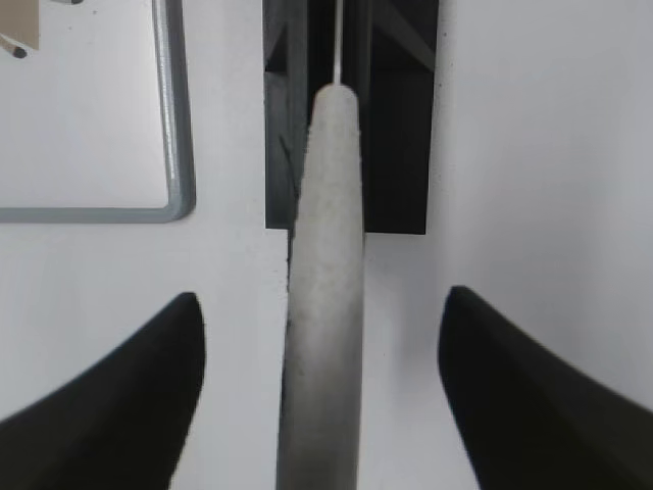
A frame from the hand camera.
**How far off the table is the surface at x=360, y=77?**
12.3 centimetres

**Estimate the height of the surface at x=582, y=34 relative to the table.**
0.0 centimetres

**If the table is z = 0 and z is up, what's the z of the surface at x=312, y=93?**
12.7 centimetres

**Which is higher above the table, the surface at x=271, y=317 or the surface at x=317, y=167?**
The surface at x=317, y=167

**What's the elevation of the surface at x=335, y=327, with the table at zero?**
14.5 centimetres

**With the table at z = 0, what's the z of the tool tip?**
13.2 centimetres

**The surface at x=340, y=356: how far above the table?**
14.6 centimetres

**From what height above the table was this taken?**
24.5 centimetres

